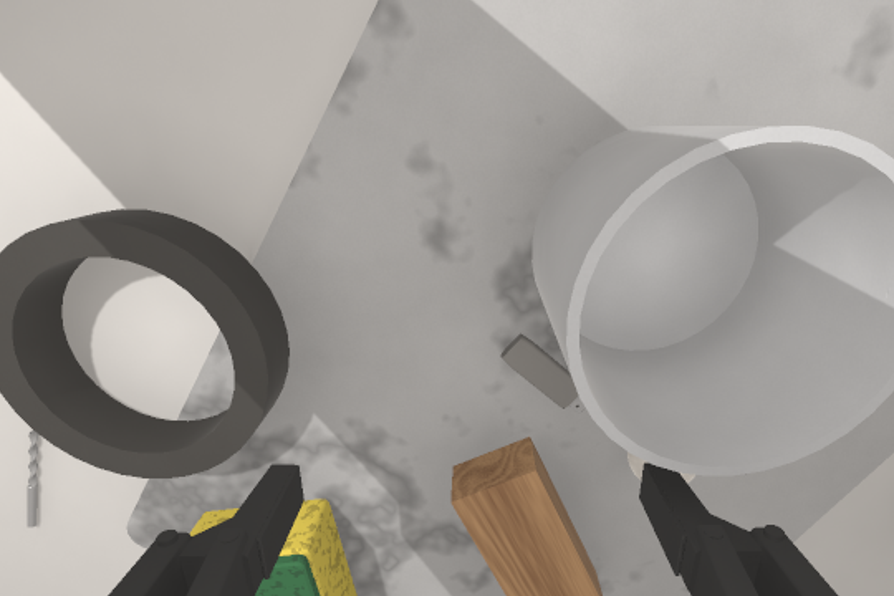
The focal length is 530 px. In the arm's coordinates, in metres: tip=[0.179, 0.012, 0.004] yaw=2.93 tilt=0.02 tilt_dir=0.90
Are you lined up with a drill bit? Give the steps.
Drill bit: at (32, 480)
Spot straight below the gripper: (472, 392)
Offset right in the picture ≈ -0.196 m
Offset up in the picture ≈ -0.043 m
Picture right, in the arm's axes = (cos(yaw), sin(yaw)) = (cos(2.93), sin(2.93)) = (-0.978, 0.210)
Picture up, in the arm's axes = (-sin(yaw), cos(yaw)) = (-0.210, -0.978)
Move = offset right · picture right + offset up · picture up = -0.196 · (-0.978, 0.210) + (-0.043) · (-0.210, -0.978) = (0.201, 0.001) m
Goal = tip + move = (0.179, 0.012) + (0.201, 0.001) = (0.380, 0.013) m
Length of the move = √(0.201² + 0.001²) = 0.201 m
Lined up (within 0.02 m)? 0.201 ≥ 0.02, so no
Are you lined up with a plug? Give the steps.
Plug: at (542, 373)
Spot straight below the gripper: (472, 392)
Offset right in the picture ≈ 0.027 m
Offset up in the picture ≈ 0.012 m
Picture right, in the arm's axes = (cos(yaw), sin(yaw)) = (cos(2.93), sin(2.93)) = (-0.978, 0.210)
Picture up, in the arm's axes = (-sin(yaw), cos(yaw)) = (-0.210, -0.978)
Move = offset right · picture right + offset up · picture up = 0.027 · (-0.978, 0.210) + 0.012 · (-0.210, -0.978) = (-0.029, -0.006) m
Goal = tip + move = (0.179, 0.012) + (-0.029, -0.006) = (0.150, 0.006) m
Length of the move = √((-0.029)² + (-0.006)²) = 0.030 m
Lined up (within 0.02 m)? 0.030 ≥ 0.02, so no
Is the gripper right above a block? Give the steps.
Block: at (527, 538)
Spot straight below the gripper: (472, 392)
Offset right in the picture ≈ 0.022 m
Offset up in the picture ≈ -0.056 m
Picture right, in the arm's axes = (cos(yaw), sin(yaw)) = (cos(2.93), sin(2.93)) = (-0.978, 0.210)
Picture up, in the arm's axes = (-sin(yaw), cos(yaw)) = (-0.210, -0.978)
Move = offset right · picture right + offset up · picture up = 0.022 · (-0.978, 0.210) + (-0.056) · (-0.210, -0.978) = (-0.010, 0.059) m
Goal = tip + move = (0.179, 0.012) + (-0.010, 0.059) = (0.169, 0.071) m
Length of the move = √((-0.010)² + 0.059²) = 0.060 m
Lined up (within 0.02 m)? 0.060 ≥ 0.02, so no
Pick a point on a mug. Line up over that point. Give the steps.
Mug: at (742, 288)
Spot straight below the gripper: (472, 392)
Offset right in the picture ≈ 0.101 m
Offset up in the picture ≈ 0.046 m
Picture right, in the arm's axes = (cos(yaw), sin(yaw)) = (cos(2.93), sin(2.93)) = (-0.978, 0.210)
Picture up, in the arm's axes = (-sin(yaw), cos(yaw)) = (-0.210, -0.978)
Move = offset right · picture right + offset up · picture up = 0.101 · (-0.978, 0.210) + 0.046 · (-0.210, -0.978) = (-0.108, -0.024) m
Goal = tip + move = (0.179, 0.012) + (-0.108, -0.024) = (0.071, -0.012) m
Length of the move = √((-0.108)² + (-0.024)²) = 0.111 m
Lined up before the move (within 0.02 m)? 0.111 ≥ 0.02, so no
